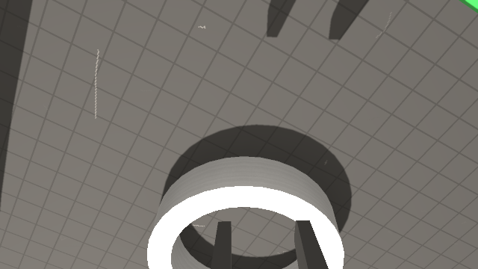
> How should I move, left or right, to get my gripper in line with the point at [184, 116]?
Left
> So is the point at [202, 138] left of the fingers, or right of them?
Left
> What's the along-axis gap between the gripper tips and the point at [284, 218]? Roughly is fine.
62 mm
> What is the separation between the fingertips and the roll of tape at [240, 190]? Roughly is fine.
45 mm
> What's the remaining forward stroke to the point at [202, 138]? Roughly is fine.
66 mm
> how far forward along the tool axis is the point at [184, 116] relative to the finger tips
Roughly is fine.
66 mm
